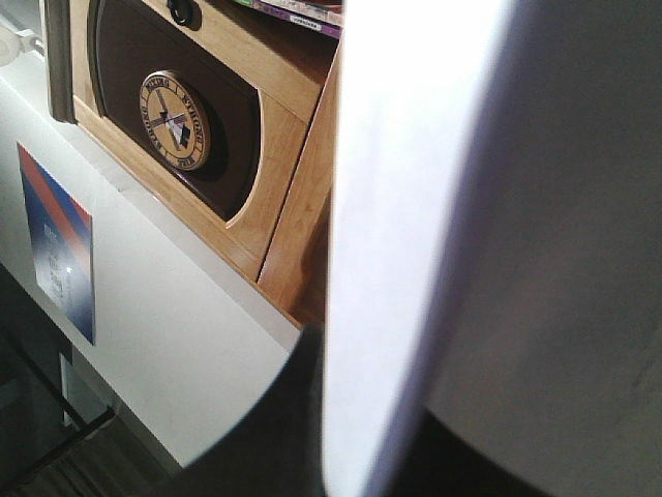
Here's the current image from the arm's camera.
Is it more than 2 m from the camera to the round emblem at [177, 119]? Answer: no
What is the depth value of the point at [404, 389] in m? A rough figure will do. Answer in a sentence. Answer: I'd say 0.06 m.
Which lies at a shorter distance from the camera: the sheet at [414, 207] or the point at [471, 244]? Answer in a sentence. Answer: I'd say the sheet at [414, 207].
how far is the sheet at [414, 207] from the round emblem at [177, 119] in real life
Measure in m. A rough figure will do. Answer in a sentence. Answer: They're about 0.81 m apart.
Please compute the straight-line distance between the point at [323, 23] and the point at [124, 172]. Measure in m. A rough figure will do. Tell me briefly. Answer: About 0.60 m.
